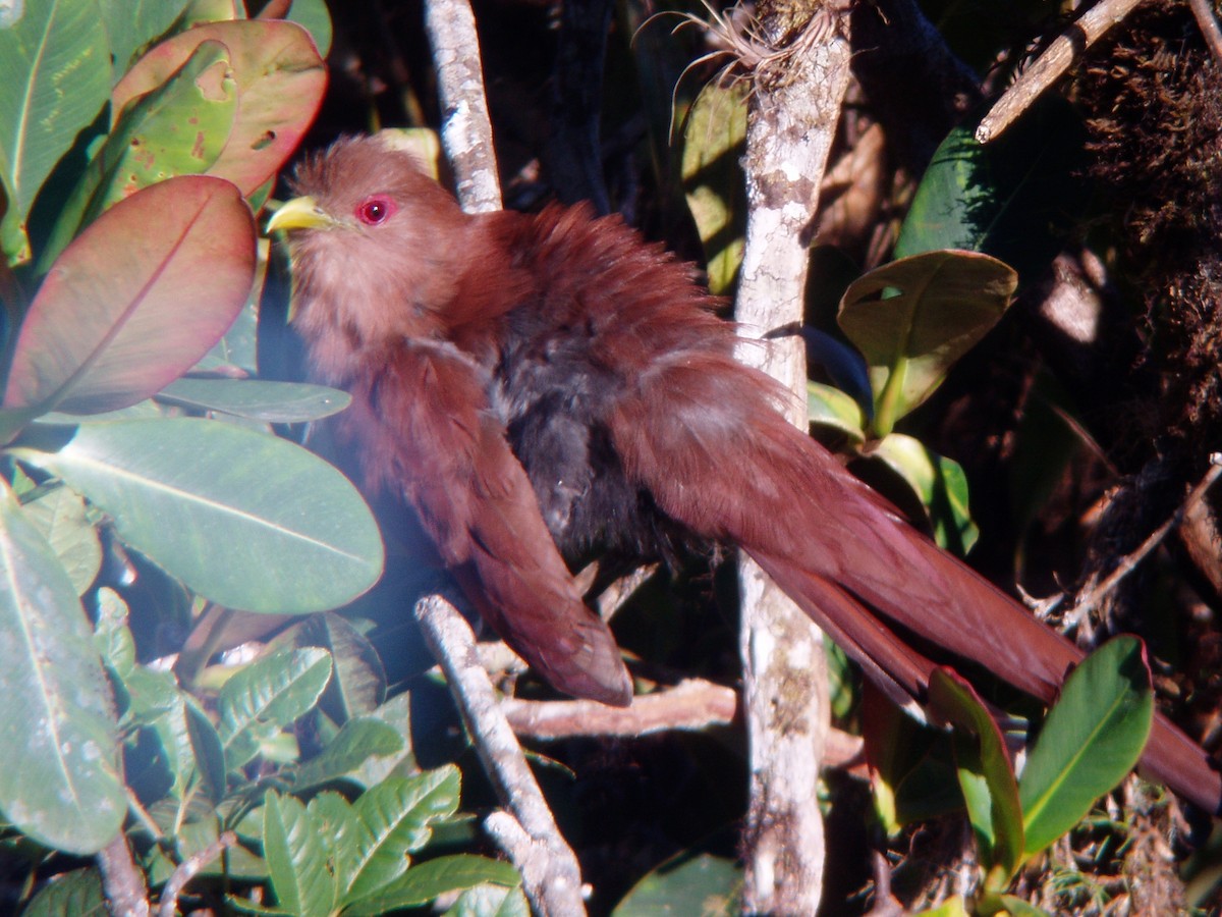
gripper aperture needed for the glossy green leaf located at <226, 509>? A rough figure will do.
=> 47 mm
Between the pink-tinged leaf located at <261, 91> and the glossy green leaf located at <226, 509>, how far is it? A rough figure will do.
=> 141 mm
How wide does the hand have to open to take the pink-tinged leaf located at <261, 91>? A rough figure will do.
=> 52 mm
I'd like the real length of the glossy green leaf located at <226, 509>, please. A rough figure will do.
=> 107 mm
